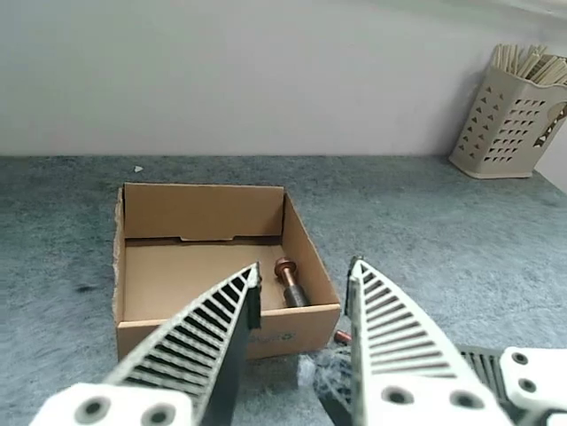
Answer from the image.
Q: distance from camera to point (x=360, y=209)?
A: 48.9 centimetres
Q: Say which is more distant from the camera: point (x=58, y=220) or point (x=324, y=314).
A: point (x=58, y=220)
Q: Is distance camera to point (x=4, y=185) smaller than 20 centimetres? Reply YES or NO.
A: NO
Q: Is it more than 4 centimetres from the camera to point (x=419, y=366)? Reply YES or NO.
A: YES
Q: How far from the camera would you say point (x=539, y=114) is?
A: 59.8 centimetres
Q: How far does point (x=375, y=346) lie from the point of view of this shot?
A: 8.0 centimetres
